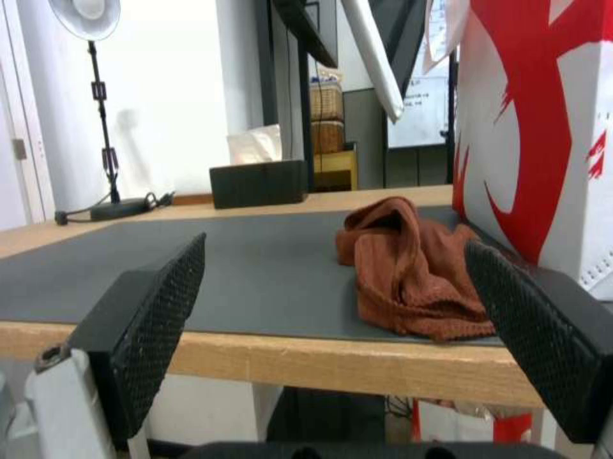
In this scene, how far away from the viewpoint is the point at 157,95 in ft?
3.298

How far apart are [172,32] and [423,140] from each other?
1.823 m

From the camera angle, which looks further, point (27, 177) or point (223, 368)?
point (27, 177)

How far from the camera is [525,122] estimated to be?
11.66 inches

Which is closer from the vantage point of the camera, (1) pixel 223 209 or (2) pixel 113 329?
(2) pixel 113 329

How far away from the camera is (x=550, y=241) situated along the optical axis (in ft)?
0.908

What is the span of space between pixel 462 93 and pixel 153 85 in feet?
3.093

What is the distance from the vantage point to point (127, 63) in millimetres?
1005

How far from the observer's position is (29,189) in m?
0.978

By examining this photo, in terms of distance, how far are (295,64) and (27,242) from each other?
970 millimetres

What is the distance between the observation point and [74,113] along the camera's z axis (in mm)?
1120

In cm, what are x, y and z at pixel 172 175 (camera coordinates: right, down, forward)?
(-45.5, -14.1, 104.3)

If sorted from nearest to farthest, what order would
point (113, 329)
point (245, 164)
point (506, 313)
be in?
point (113, 329)
point (506, 313)
point (245, 164)

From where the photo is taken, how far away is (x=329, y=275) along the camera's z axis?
0.365m

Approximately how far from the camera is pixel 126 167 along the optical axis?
42.27 inches

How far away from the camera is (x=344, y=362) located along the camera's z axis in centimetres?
24.5

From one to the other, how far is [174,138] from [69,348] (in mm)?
1057

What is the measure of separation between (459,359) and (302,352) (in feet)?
0.383

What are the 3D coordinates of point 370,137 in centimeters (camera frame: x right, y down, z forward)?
(51.9, -59.4, 262.6)

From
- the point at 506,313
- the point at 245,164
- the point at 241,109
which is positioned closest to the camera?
the point at 506,313

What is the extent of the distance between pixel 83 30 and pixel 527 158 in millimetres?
865

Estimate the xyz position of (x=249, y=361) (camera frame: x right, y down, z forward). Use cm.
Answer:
(-5.0, 8.3, 26.6)

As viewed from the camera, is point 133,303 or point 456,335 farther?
point 456,335
